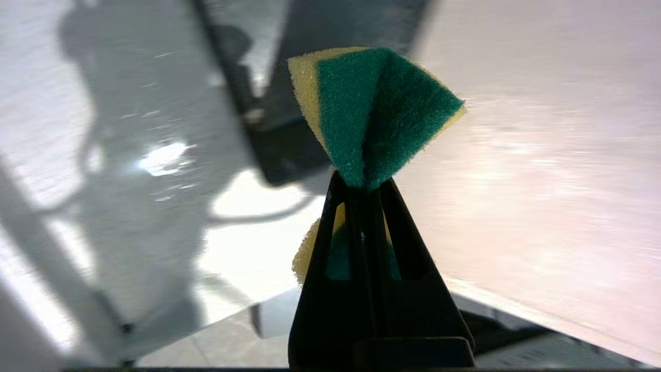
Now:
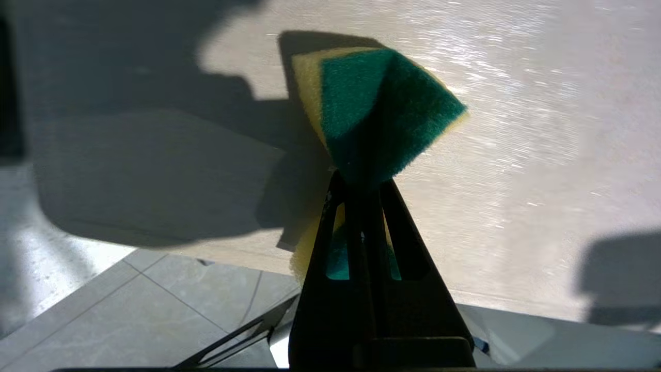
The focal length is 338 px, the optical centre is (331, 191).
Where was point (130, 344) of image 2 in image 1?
out of view
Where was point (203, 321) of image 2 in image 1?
out of view
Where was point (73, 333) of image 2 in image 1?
out of view
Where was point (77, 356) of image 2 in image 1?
out of view
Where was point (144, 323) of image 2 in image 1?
out of view
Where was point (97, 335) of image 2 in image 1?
out of view
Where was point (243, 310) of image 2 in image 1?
out of view
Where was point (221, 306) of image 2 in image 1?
out of view
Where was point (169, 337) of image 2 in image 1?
out of view
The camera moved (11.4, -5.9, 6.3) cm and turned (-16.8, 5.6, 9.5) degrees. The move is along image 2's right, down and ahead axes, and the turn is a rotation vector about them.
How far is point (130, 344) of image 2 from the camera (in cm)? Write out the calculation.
Same point in image 1: out of view, so can't triangulate
Estimated depth ≈ 136.6 cm
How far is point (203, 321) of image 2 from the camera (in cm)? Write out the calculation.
Same point in image 1: out of view, so can't triangulate
Estimated depth ≈ 149.4 cm
